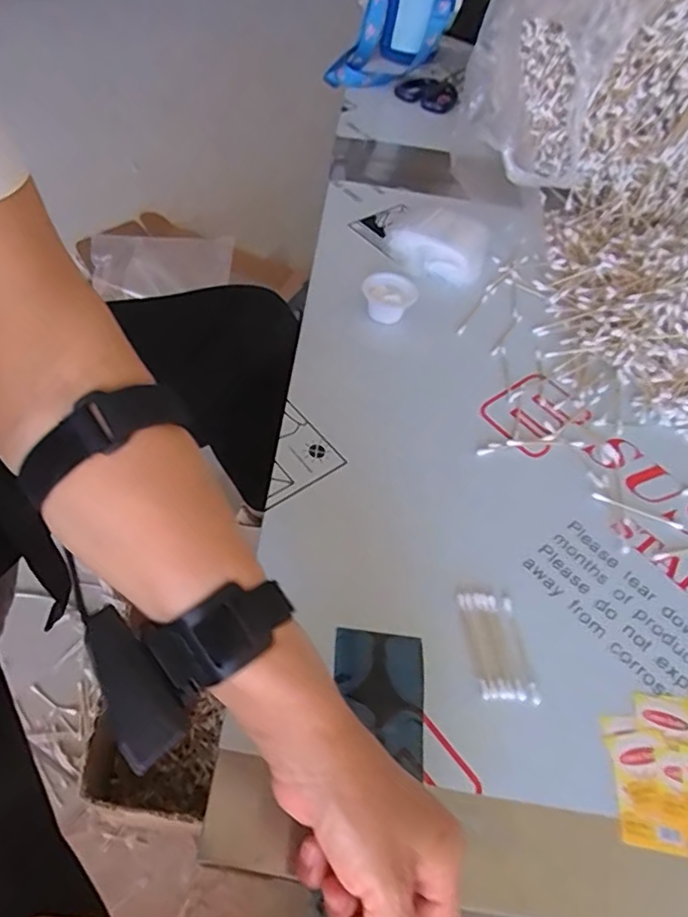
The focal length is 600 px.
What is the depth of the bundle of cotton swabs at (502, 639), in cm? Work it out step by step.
Edges: (477, 588), (513, 701)
Actual size ~ 8.2 cm
Size in pixels = sqrt((513 - 477)**2 + (701 - 588)**2) = 119 px
Depth = focal length * actual size / size in pixels = 600 * 8.2 / 119 = 41.3 cm
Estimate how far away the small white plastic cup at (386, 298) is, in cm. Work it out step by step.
Edges: (361, 292), (418, 292)
Actual size ~ 5.7 cm
Size in pixels = 418 - 361 = 57 px
Depth = focal length * actual size / size in pixels = 600 * 5.7 / 57 = 60.0 cm
